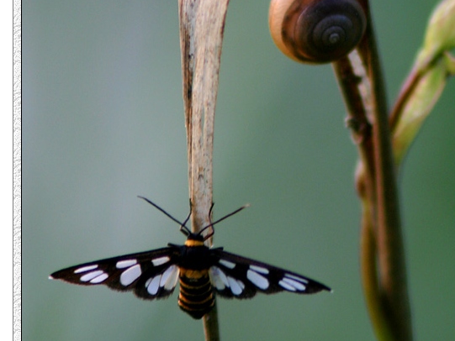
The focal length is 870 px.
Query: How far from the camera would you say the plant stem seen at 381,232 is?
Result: Roughly 11 cm
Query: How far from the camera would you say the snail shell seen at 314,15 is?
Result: Roughly 10 cm
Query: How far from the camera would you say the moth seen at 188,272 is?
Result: Roughly 12 cm
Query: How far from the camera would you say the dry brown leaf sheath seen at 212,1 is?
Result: Roughly 10 cm
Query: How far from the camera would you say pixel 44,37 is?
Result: Roughly 17 cm
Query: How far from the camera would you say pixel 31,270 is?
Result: Roughly 17 cm
